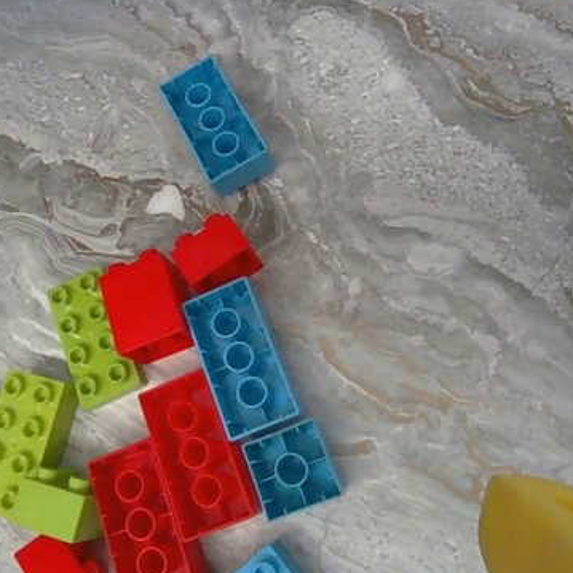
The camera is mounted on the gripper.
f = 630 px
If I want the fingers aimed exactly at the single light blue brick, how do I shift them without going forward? Just 5 mm left and 6 mm up.
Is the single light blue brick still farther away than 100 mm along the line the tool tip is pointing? Yes
